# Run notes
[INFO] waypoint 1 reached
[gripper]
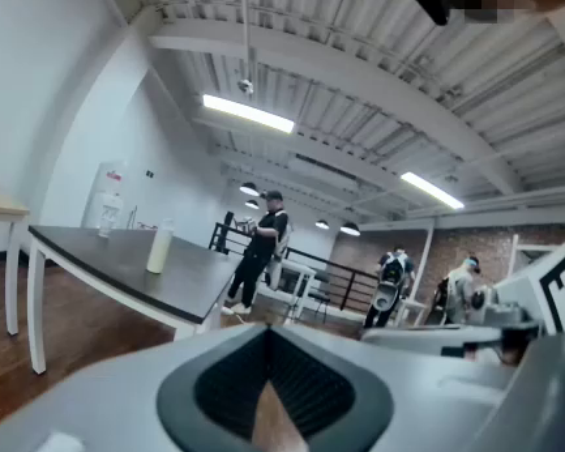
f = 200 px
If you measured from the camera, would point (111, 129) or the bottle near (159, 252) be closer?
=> the bottle near (159, 252)
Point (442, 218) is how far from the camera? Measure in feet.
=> 11.6 feet
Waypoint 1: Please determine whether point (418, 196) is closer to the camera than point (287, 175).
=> yes
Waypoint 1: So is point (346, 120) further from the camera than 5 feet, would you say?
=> yes
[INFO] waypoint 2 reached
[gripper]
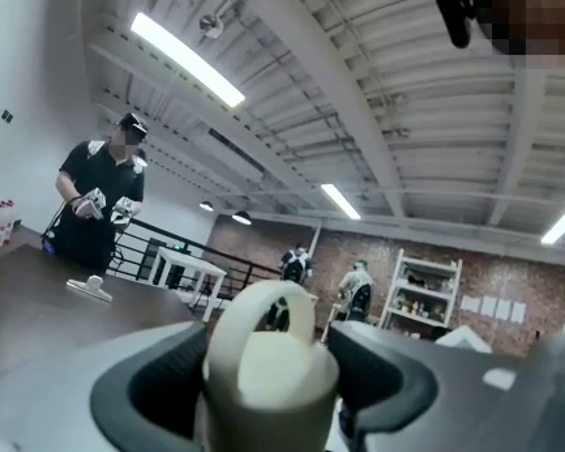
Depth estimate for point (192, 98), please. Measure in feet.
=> 7.3 feet
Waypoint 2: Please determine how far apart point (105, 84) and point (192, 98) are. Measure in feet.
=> 7.1 feet
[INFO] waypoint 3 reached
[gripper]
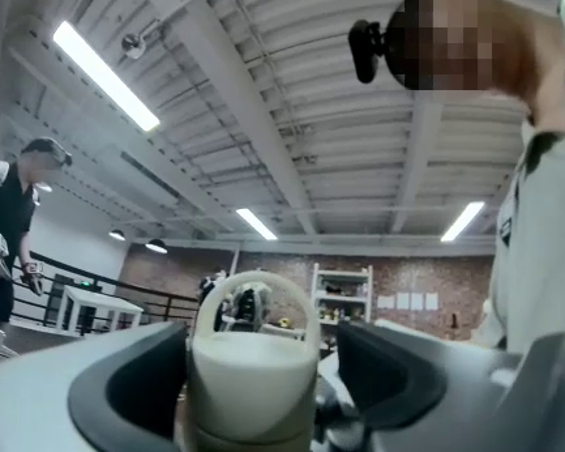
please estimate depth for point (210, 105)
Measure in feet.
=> 6.0 feet
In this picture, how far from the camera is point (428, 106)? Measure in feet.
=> 4.3 feet
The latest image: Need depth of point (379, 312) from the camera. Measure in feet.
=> 10.9 feet
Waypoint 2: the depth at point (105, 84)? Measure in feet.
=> 7.5 feet
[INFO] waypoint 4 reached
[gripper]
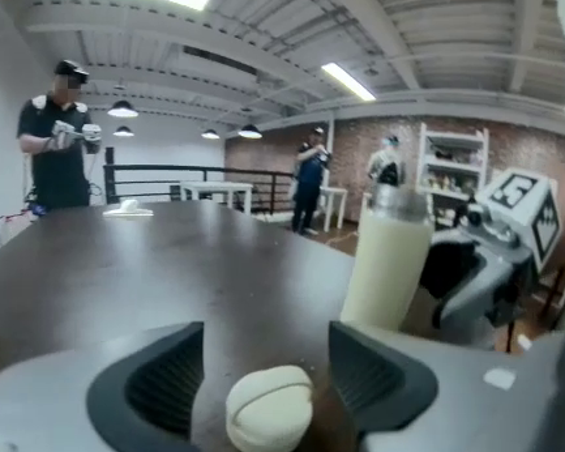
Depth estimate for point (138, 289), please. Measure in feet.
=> 0.8 feet
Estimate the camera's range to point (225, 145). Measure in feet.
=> 20.6 feet
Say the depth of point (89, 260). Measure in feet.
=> 0.9 feet
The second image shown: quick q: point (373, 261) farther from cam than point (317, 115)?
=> yes
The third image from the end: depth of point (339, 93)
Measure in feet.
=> 4.9 feet
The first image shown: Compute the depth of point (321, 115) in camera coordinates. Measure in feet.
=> 8.8 feet
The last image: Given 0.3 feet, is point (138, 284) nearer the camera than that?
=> no
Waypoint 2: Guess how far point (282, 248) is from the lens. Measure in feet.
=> 16.9 feet
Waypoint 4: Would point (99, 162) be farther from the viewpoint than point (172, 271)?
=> yes
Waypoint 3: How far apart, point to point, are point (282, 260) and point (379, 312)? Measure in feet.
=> 7.3 feet
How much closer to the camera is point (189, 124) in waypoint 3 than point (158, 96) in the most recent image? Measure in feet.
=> 6.4 feet
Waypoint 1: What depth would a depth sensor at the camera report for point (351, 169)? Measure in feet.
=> 11.3 feet
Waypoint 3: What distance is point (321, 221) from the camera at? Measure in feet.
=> 12.9 feet
